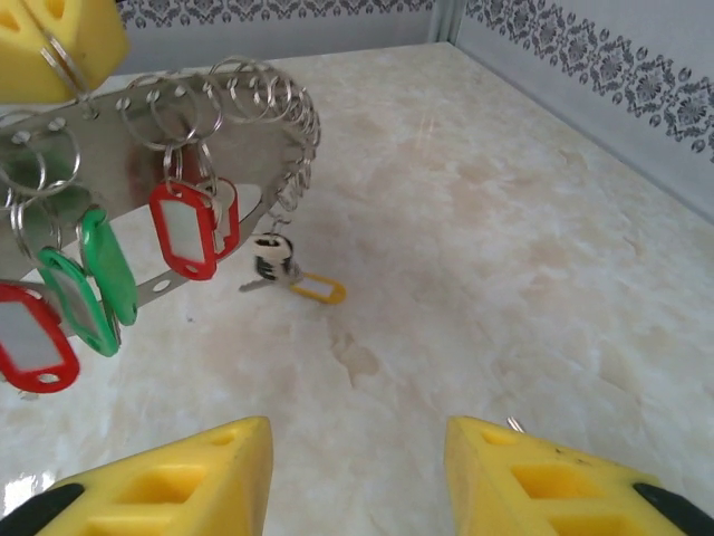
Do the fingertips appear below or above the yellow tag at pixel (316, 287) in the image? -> below
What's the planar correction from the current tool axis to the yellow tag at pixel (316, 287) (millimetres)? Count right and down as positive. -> (-33, 95)
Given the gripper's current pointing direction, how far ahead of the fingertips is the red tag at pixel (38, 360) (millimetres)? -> 48
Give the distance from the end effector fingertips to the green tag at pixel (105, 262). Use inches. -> 3.9
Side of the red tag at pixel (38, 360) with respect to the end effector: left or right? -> left
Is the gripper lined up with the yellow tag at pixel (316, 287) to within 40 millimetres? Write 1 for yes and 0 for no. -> 0
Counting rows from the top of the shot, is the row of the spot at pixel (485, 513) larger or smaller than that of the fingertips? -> larger
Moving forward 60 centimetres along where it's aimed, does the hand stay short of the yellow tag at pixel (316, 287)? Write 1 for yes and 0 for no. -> 0
